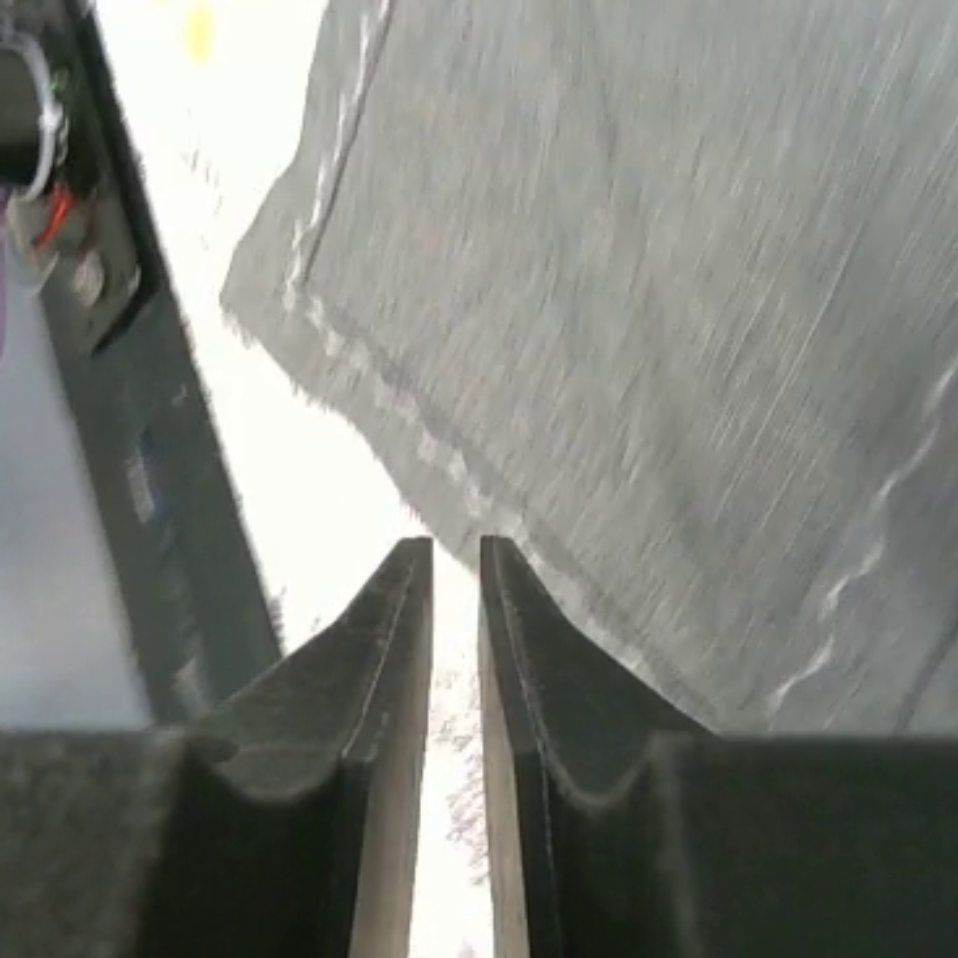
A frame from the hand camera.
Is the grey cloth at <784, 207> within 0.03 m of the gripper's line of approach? no
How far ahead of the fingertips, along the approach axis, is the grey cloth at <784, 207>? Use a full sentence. The remaining forward travel before the fingers are even with the grey cloth at <784, 207> is 0.074 m.
